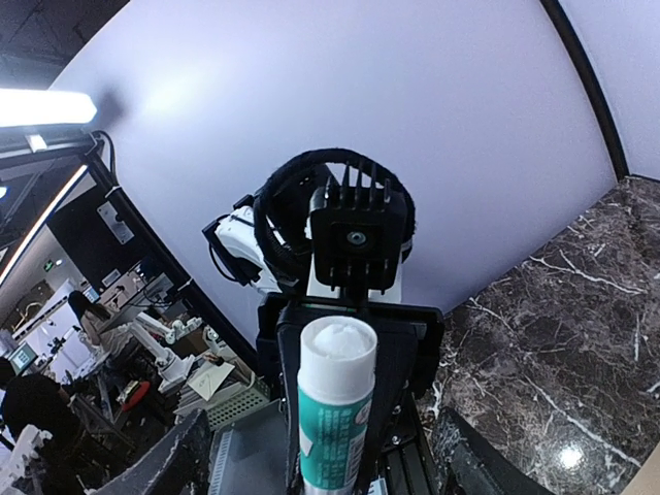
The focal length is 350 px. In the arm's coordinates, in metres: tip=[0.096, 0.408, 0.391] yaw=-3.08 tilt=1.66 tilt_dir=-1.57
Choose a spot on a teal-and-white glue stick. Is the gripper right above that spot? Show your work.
Teal-and-white glue stick: at (337, 344)
Where the gripper would land: (321, 427)
Offset right in the picture ≈ 0.018 m
Offset up in the picture ≈ 0.008 m
Picture right, in the arm's axes = (cos(yaw), sin(yaw)) = (cos(-3.08), sin(-3.08)) = (-0.998, -0.062)
Picture up, in the arm's axes = (-sin(yaw), cos(yaw)) = (0.062, -0.998)
Move = offset right · picture right + offset up · picture up = 0.018 · (-0.998, -0.062) + 0.008 · (0.062, -0.998) = (-0.017, -0.009) m
Goal = tip + move = (0.096, 0.408) + (-0.017, -0.009) = (0.079, 0.399) m
Length of the move = √((-0.017)² + (-0.009)²) = 0.019 m
Lined up (within 0.02 m)? 0.019 < 0.02, so yes
